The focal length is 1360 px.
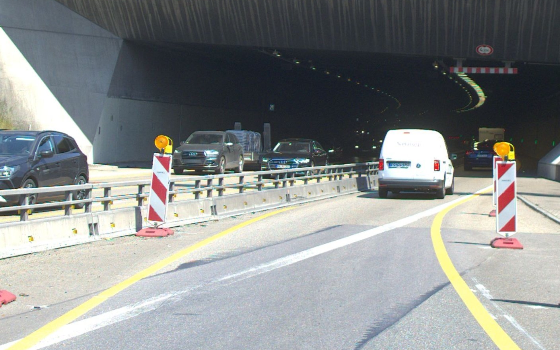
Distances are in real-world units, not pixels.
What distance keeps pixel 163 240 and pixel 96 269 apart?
4174 millimetres

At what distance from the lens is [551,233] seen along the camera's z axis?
2279 centimetres

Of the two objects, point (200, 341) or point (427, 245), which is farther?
point (427, 245)

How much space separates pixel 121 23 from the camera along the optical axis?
62.5m

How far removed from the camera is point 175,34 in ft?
205

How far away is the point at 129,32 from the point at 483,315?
5201cm

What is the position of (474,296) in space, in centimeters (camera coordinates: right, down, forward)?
(191, 119, 1346)

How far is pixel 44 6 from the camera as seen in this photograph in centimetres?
6025

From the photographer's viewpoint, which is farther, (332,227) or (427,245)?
(332,227)

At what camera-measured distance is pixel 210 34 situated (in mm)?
62120

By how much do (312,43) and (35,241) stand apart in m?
45.2

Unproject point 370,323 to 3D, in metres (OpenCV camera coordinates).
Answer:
(0.76, 1.23, 11.40)

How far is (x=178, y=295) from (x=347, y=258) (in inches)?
187

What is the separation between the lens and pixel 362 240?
66.1 feet

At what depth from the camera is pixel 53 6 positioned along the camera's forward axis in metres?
60.6

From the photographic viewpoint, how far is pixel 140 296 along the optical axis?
1279cm

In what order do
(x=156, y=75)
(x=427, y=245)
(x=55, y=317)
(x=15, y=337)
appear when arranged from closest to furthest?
(x=15, y=337) → (x=55, y=317) → (x=427, y=245) → (x=156, y=75)

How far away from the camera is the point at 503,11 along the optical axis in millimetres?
58017

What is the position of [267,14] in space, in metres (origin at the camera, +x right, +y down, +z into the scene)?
(-0.54, -7.09, 60.44)

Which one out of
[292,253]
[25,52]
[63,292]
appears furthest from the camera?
[25,52]

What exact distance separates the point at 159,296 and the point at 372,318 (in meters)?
2.23

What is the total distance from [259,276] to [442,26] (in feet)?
150

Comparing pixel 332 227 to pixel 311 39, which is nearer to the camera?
pixel 332 227
